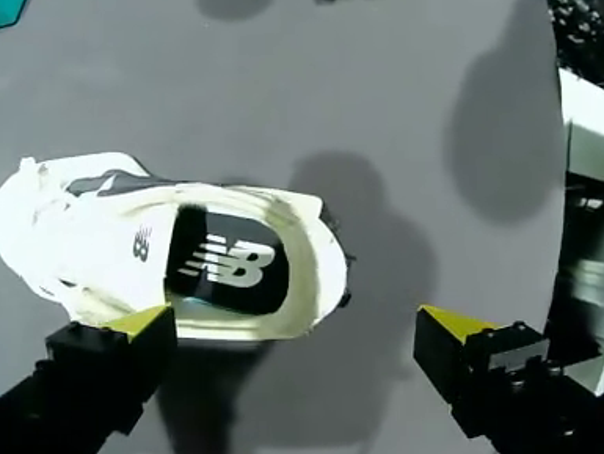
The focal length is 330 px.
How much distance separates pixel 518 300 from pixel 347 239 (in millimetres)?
176

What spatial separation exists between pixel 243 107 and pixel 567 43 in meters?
1.404

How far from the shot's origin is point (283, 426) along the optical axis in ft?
0.832

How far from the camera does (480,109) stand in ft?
0.800

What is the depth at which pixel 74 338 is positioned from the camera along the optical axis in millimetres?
68

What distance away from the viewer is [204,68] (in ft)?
0.773

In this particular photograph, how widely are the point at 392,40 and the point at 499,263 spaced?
0.697 ft

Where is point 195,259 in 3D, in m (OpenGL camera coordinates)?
(-0.068, -0.022, -0.205)

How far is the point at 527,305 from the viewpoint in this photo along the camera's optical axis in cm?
25.5

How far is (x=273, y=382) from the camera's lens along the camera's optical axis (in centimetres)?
25.1

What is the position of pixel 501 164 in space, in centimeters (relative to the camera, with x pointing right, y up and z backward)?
(17.3, 5.1, -24.7)

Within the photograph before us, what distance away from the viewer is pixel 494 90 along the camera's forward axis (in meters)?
0.243

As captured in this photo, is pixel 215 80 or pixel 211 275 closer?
pixel 211 275

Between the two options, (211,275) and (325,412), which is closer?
(211,275)

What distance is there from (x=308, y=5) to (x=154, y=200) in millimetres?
205

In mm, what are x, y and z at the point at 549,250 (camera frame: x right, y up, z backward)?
(235, -29, -253)

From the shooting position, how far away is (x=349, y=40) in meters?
0.238

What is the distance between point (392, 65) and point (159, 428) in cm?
38.4

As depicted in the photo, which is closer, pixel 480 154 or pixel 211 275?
pixel 211 275

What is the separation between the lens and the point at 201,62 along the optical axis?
23.5 centimetres

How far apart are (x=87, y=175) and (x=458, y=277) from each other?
0.294 meters
